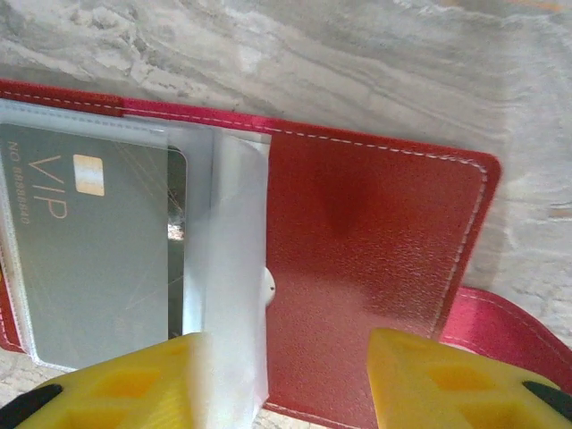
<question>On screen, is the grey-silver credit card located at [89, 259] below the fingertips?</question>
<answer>No.</answer>
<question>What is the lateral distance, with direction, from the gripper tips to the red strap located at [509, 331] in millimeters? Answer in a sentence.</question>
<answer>The sideways correction needed to align the end effector with the red strap located at [509, 331] is 65 mm to the right.</answer>
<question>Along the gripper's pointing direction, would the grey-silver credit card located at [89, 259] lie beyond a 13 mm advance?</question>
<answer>yes</answer>
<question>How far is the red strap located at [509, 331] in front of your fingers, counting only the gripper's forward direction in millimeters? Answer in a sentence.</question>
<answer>The gripper's remaining advance to be level with the red strap located at [509, 331] is 8 mm.</answer>
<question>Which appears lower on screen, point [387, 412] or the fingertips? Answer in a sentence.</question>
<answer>In the photo, point [387, 412] appears lower than the fingertips.</answer>
